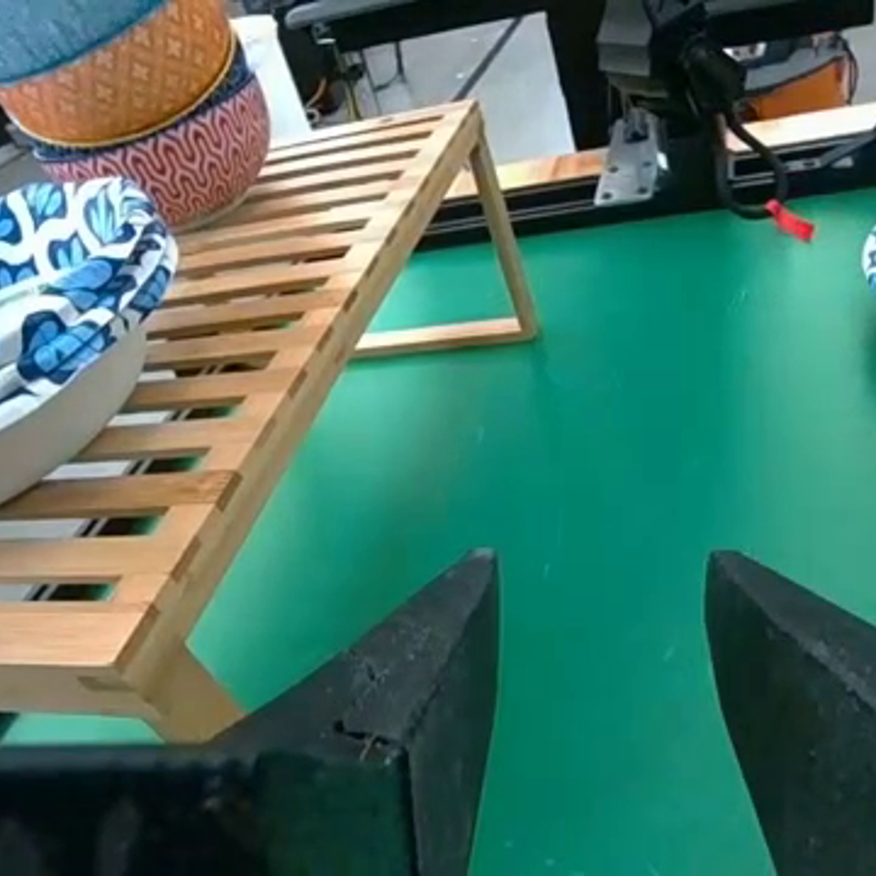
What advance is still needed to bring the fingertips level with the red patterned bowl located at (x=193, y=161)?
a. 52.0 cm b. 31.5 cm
b
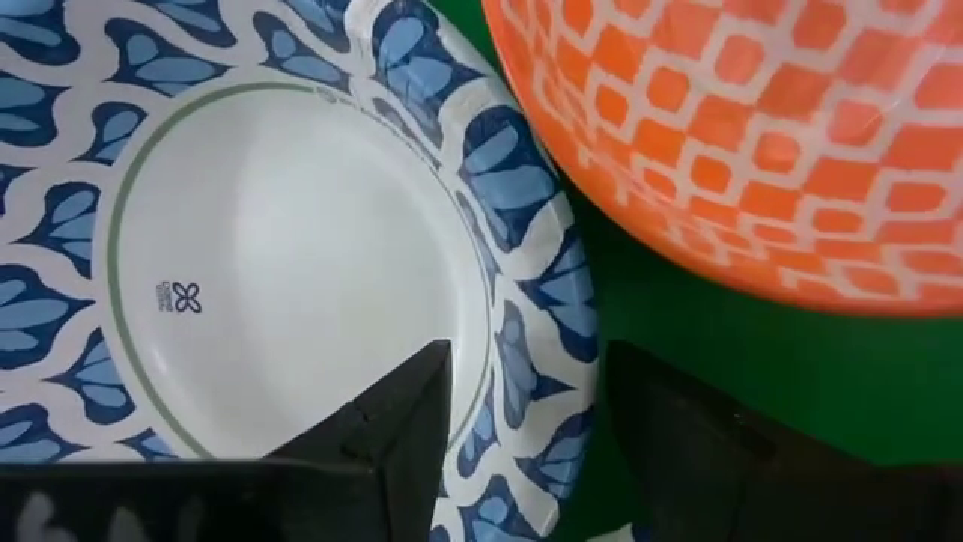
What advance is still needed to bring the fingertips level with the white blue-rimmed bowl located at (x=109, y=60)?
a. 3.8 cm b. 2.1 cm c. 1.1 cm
a
